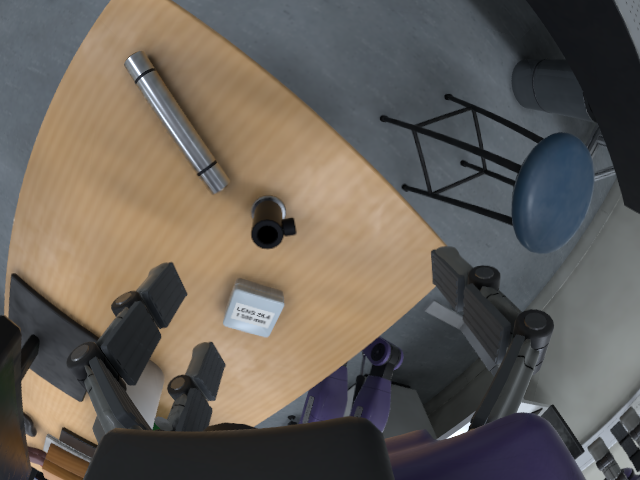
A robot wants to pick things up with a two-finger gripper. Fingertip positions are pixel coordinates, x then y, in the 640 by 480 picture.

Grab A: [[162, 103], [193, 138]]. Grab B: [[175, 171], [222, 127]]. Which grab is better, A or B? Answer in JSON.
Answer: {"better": "B", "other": "too_narrow"}

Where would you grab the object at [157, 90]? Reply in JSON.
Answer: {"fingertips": [[159, 135], [197, 106]]}

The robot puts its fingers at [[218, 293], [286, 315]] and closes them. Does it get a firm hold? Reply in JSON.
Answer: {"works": true}

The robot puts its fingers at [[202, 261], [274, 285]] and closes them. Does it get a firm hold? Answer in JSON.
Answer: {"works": false, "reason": "finger_hits_object"}

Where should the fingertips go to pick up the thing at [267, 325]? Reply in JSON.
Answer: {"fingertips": [[219, 295], [285, 314]]}

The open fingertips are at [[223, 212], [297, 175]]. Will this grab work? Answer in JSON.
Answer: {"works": false, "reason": "slips"}

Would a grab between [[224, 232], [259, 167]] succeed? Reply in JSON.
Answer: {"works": false, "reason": "slips"}

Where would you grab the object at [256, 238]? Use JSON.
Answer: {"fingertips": [[263, 251], [277, 183]]}

